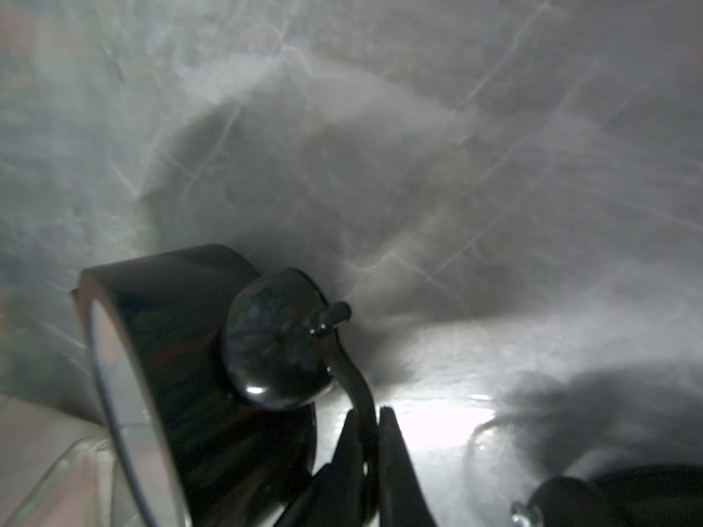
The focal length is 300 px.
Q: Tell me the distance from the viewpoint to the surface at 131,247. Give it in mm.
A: Looks like 168 millimetres.
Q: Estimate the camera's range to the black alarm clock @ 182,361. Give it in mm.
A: Maybe 96 millimetres.
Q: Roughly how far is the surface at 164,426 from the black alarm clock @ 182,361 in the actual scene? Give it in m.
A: Best guess: 0.017 metres.
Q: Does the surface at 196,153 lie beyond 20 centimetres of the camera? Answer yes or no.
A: No.
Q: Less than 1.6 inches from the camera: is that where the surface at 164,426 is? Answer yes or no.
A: No.
